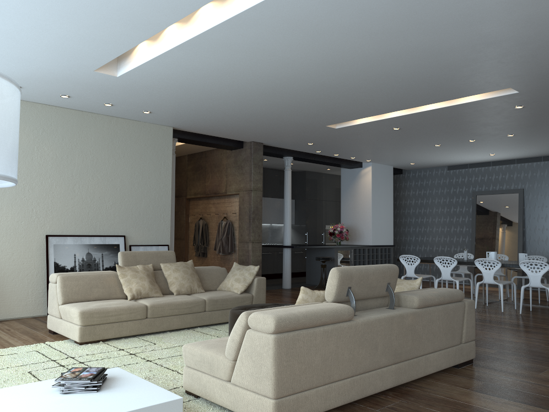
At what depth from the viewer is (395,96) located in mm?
6380

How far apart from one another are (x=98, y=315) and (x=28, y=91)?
3200 millimetres

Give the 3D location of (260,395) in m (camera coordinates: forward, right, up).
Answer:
(2.95, -0.08, -1.14)

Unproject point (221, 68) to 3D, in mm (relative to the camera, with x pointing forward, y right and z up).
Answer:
(5373, -584, 1514)

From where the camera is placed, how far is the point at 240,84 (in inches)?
235

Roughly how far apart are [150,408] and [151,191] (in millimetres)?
5580

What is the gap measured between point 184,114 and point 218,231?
3.35 metres

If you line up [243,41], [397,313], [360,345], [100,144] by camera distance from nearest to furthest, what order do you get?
1. [360,345]
2. [397,313]
3. [243,41]
4. [100,144]

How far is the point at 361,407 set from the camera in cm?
334

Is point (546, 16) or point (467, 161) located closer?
point (546, 16)

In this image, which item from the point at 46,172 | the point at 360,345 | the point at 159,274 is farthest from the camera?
the point at 46,172

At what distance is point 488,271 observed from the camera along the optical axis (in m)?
7.87

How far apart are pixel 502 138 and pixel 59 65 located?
24.7 ft

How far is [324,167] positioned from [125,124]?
665 cm

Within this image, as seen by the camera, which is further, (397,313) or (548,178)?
(548,178)

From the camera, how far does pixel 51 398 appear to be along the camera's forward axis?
2925mm

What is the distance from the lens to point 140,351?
189 inches

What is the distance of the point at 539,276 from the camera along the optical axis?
7.32 m

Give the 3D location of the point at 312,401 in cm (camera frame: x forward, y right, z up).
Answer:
(305, 24, -122)

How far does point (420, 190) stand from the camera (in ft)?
43.3

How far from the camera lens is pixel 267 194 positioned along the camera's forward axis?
43.9ft

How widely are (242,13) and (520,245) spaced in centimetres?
948

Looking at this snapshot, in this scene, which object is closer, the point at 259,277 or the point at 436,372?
the point at 436,372
